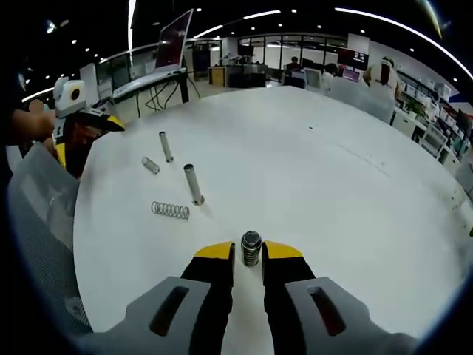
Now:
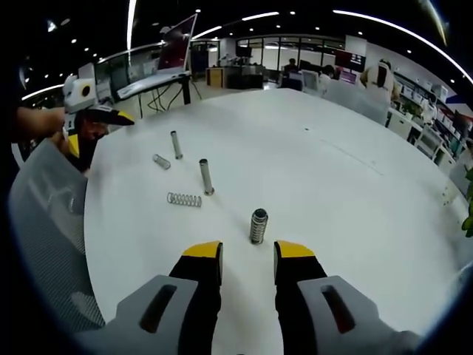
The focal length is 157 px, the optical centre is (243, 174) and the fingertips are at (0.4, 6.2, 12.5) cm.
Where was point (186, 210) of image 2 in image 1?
[173, 222]
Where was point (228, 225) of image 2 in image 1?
[219, 237]
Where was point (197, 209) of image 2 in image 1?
[184, 221]
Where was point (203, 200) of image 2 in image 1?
[191, 210]
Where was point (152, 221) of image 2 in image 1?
[137, 232]
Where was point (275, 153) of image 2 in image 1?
[275, 155]
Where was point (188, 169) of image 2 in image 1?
[178, 174]
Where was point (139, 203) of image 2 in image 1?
[125, 212]
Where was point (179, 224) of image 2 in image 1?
[166, 236]
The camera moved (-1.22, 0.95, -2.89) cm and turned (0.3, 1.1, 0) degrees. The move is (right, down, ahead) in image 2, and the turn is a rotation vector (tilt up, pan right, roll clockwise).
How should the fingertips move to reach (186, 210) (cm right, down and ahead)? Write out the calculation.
Match in image 1: (173, 222)
Lens distortion: too large to triangulate
Estimated depth: about 20.6 cm
Right of the camera: about -7.9 cm
Down from the camera: about 5.1 cm
From the fingertips = (right, down, depth) - fingertips = (-7.9, 5.1, 20.6) - (0.4, 6.2, 12.5) = (-8.3, -1.1, 8.1) cm
Between the fingers? no
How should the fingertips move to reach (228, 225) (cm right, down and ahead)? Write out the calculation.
Match in image 1: (219, 237)
Lens distortion: too large to triangulate
Estimated depth: about 19.0 cm
Right of the camera: about -1.8 cm
Down from the camera: about 6.5 cm
From the fingertips = (right, down, depth) - fingertips = (-1.8, 6.5, 19.0) - (0.4, 6.2, 12.5) = (-2.2, 0.3, 6.5) cm
Between the fingers? no
